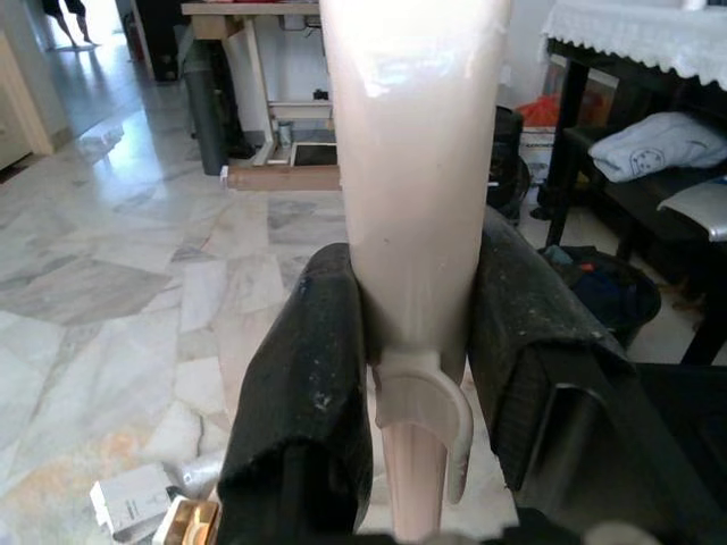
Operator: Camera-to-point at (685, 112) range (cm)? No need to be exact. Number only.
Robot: 101
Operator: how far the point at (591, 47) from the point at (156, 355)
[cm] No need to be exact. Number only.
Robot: 143
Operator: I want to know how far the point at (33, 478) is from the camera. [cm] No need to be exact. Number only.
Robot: 90
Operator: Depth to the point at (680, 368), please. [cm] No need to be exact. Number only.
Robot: 83
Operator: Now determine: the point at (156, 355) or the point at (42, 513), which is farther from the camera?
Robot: point at (156, 355)
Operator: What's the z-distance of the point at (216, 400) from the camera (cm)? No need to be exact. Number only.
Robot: 105
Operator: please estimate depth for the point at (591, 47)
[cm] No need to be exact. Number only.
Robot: 128
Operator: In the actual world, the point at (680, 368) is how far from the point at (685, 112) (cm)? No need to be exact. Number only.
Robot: 57
